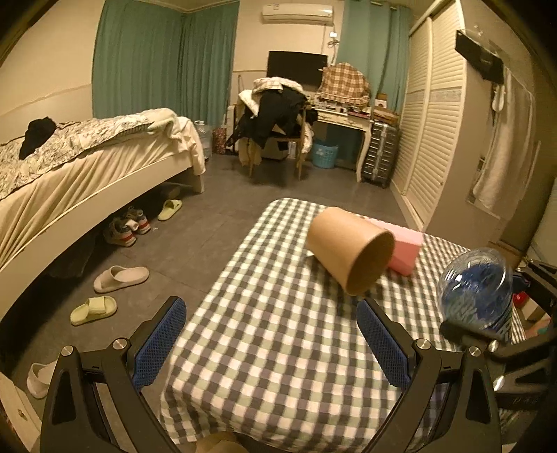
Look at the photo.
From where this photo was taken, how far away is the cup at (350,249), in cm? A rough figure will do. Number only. 21
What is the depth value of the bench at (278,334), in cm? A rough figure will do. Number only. 19
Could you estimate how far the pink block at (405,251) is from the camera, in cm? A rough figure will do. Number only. 25
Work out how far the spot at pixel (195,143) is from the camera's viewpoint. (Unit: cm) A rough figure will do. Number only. 128
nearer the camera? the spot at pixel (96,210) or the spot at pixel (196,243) spot at pixel (96,210)
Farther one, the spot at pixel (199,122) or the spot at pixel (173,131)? spot at pixel (199,122)
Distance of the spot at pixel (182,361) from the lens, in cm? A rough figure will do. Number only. 16
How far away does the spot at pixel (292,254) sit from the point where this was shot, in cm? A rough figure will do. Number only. 29
